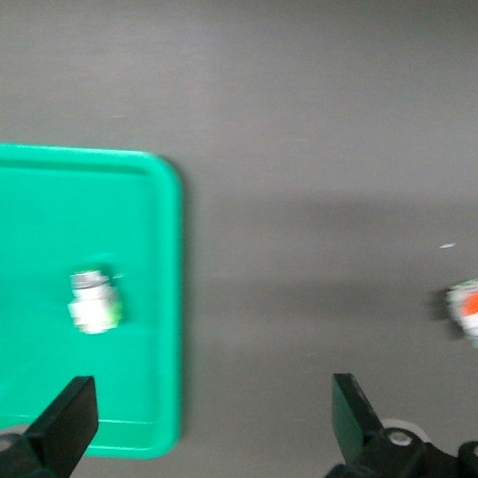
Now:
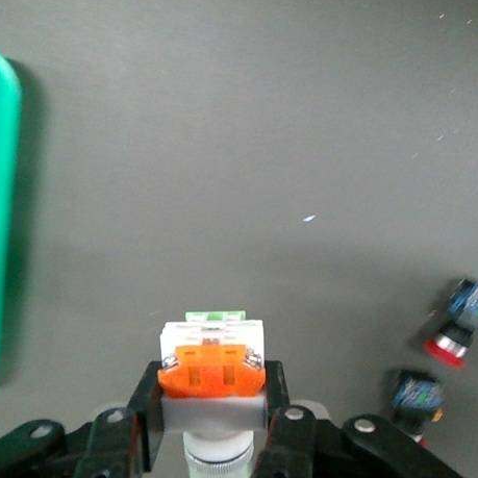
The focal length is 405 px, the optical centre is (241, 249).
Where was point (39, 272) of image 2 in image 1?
[201, 337]
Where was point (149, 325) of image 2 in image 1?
[307, 366]
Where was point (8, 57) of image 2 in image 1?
[159, 154]
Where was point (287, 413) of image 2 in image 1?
on the gripper
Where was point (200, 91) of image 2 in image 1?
[335, 151]
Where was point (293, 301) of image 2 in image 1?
[438, 320]
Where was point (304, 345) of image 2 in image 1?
[452, 357]
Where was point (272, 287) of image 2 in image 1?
[417, 312]
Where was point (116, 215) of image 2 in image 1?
[267, 274]
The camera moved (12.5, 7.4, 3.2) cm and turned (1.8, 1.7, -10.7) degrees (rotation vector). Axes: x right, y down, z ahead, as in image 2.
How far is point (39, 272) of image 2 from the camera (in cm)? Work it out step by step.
Match in image 1: (201, 337)
Lens distortion: small
Corrected for the turn = (201, 337) rotated by (-1.8, -1.7, 10.7) degrees = (172, 341)
Disparity in x = 172 - 39 = 133 px
Pixels from centre = 172 - 241 = -69 px
Depth = (focal length * move right - pixels from centre * move ahead) / disparity = (405 * 12.5 - (-69) * 3.2) / 133 = (5062.5 - (-220.8)) / 133 = 5283.3 / 133 = 39.7 cm
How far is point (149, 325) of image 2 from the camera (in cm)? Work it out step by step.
Match in image 1: (307, 366)
Lens distortion: small
Corrected for the turn = (307, 366) rotated by (-1.8, -1.7, 10.7) degrees = (271, 389)
Disparity in x = 271 - 149 = 122 px
Pixels from centre = 271 - 241 = 30 px
Depth = (focal length * move right - pixels from centre * move ahead) / disparity = (405 * 12.5 - 30 * 3.2) / 122 = (5062.5 - 96) / 122 = 4966.5 / 122 = 40.7 cm
